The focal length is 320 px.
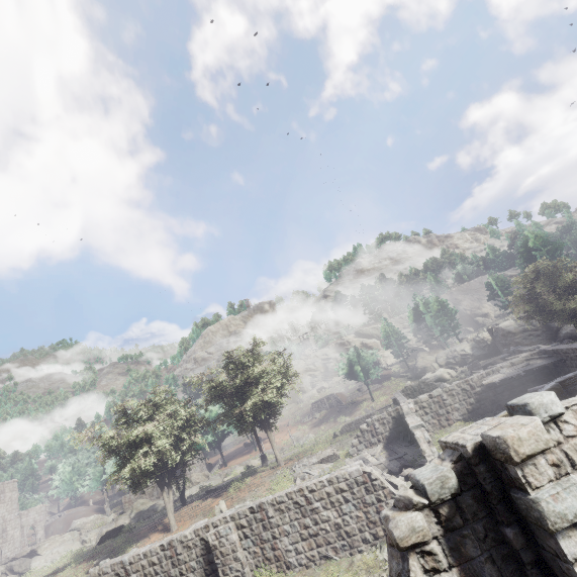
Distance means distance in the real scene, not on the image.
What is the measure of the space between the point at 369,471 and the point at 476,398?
1197 centimetres

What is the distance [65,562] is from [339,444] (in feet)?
93.1

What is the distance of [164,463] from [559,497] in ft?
82.1

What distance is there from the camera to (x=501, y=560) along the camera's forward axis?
17.9 ft

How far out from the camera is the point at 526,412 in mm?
6375

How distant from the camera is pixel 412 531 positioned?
5.58 metres

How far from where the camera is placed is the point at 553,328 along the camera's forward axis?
1592 inches

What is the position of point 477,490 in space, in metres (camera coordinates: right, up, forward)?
(3.51, -3.80, 5.87)

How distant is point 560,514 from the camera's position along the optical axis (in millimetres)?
4693

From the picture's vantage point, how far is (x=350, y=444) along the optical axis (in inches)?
984

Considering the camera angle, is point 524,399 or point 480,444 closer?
point 480,444

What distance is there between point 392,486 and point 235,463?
45867mm

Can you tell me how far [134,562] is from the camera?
49.6ft

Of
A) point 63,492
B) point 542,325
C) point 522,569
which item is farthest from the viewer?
point 63,492

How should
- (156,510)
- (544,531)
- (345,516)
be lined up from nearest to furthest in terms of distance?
(544,531) < (345,516) < (156,510)

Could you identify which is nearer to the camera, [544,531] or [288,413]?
[544,531]

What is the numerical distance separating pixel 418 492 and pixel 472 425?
2.03 m

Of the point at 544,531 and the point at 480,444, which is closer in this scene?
the point at 544,531

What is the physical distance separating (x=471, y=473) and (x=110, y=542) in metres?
35.1

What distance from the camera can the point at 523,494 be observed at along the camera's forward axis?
16.6 feet

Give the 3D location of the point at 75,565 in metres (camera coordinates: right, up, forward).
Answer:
(-17.38, -22.72, 25.06)

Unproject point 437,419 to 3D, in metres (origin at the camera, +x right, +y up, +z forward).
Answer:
(10.02, -9.02, 21.52)

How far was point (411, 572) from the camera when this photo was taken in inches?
214
